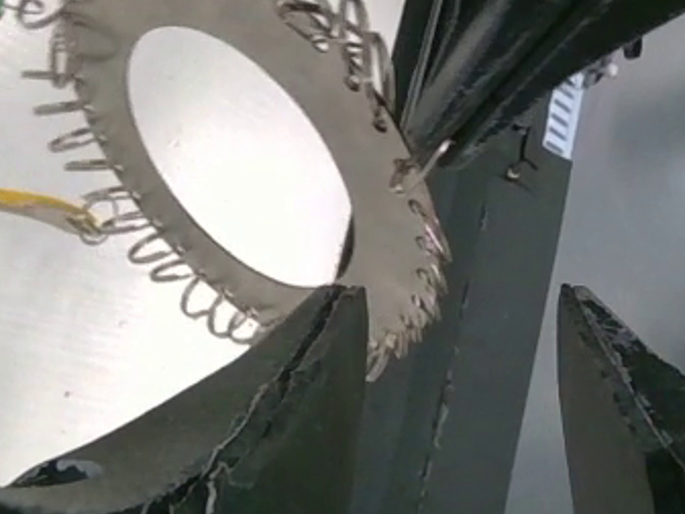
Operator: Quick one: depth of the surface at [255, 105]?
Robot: about 469 millimeters
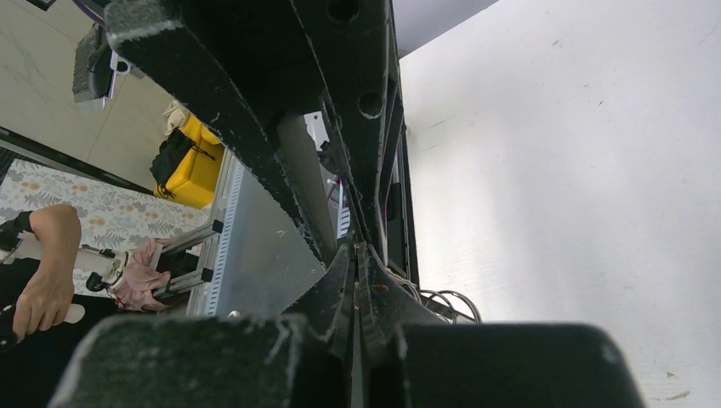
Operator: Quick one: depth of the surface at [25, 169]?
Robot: about 2066 millimeters
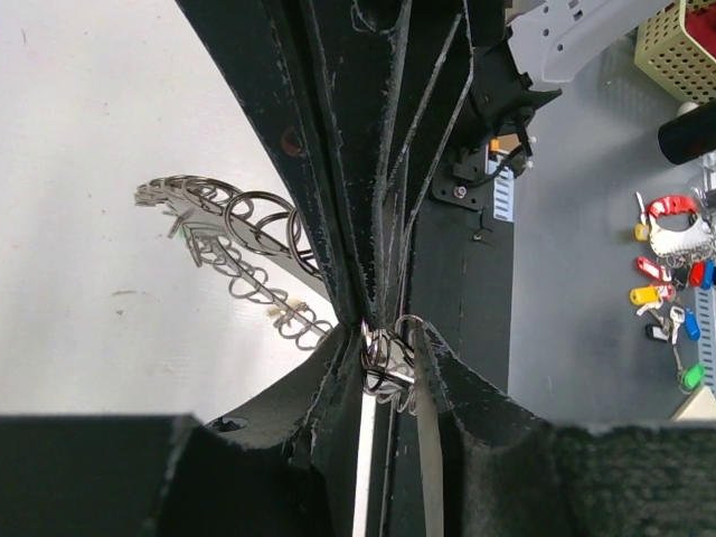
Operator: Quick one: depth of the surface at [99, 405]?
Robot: about 390 millimeters
